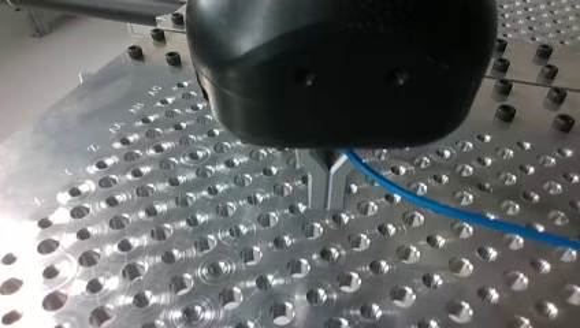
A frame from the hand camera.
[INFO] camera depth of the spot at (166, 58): 28.1 cm.
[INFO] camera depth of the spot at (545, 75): 27.1 cm.
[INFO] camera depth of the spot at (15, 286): 15.8 cm.
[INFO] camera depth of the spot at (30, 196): 19.3 cm.
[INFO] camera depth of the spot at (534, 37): 31.5 cm.
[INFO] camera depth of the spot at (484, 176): 20.1 cm.
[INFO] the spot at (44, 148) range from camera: 22.0 cm.
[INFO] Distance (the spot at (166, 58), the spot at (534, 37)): 27.1 cm.
